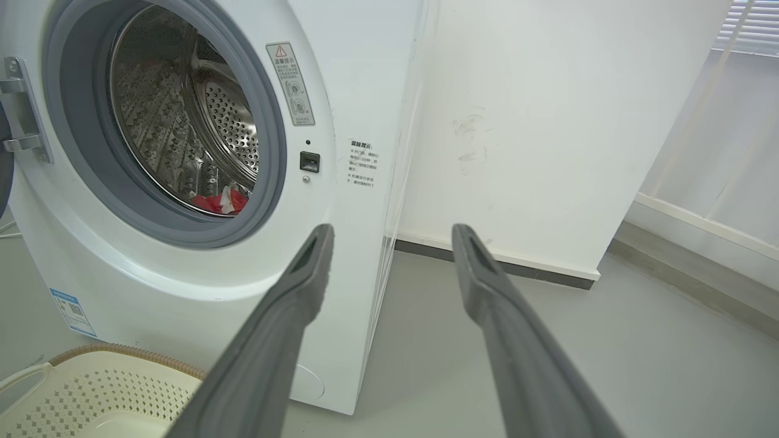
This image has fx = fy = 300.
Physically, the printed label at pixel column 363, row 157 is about 47 mm in length.
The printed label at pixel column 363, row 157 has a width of 33 mm.
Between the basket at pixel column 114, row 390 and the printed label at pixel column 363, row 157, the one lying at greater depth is the basket.
